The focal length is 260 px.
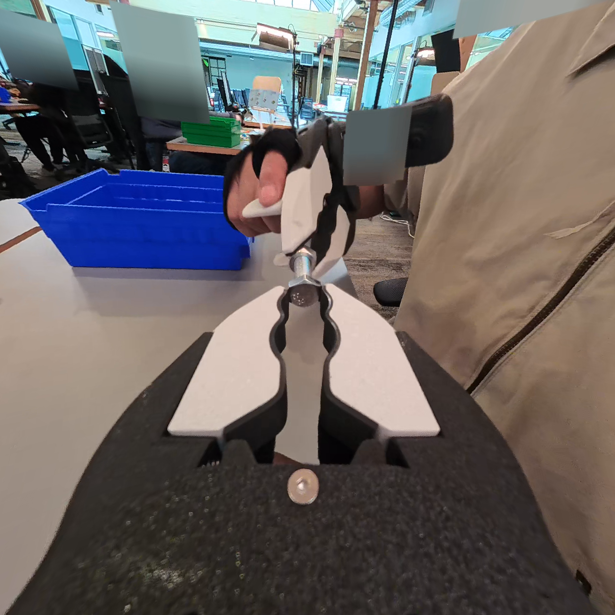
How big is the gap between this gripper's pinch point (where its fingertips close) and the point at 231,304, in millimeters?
255

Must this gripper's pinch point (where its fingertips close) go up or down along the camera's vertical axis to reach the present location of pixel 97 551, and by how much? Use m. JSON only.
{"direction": "down", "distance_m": 0.048}

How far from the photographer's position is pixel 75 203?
425 millimetres

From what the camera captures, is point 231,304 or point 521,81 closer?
point 521,81

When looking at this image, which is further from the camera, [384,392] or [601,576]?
[601,576]

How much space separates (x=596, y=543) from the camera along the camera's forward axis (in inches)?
6.78

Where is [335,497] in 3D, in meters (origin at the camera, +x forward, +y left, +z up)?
(0.047, -0.005, -0.035)

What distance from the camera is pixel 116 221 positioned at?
361mm

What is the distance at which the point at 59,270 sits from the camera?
40.4 cm

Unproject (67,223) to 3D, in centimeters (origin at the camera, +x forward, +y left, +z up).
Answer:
(35.9, 33.4, 11.7)

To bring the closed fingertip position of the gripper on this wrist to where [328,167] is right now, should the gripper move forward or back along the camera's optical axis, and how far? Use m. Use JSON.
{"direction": "forward", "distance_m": 0.051}

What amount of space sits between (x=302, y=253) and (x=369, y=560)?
0.13 m

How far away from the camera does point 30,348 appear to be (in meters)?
0.28

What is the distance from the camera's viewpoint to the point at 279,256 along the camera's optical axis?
217 mm

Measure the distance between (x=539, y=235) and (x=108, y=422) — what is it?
41.4 centimetres

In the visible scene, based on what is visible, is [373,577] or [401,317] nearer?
[373,577]

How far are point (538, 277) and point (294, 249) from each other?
0.735 feet

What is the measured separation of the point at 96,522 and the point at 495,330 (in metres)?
0.31

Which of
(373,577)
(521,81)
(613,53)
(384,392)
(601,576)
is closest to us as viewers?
(373,577)

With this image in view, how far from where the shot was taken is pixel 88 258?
40.2cm

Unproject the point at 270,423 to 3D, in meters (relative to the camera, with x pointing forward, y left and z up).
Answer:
(0.071, 0.010, -0.032)

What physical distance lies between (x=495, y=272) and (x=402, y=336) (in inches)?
9.05

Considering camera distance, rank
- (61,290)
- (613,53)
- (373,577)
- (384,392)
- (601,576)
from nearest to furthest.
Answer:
(373,577) < (384,392) < (601,576) < (613,53) < (61,290)

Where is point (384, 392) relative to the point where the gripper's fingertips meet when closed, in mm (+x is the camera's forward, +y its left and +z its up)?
(-71, -23, -33)

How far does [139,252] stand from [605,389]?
0.54 metres

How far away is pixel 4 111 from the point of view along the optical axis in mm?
2170

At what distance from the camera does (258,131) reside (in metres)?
1.97
